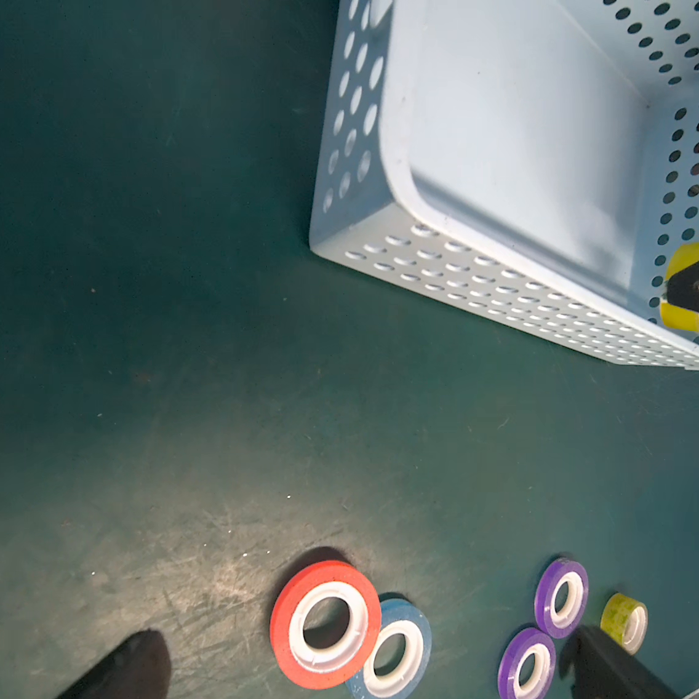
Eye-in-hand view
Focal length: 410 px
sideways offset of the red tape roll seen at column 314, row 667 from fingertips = left: 1 inch
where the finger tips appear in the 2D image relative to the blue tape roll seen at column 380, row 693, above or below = above
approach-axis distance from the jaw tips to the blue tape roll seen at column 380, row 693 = 3 inches
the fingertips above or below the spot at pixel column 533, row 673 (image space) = above
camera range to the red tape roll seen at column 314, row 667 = 8 inches
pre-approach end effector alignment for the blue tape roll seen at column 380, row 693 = right: 0 inches, down: 6 inches
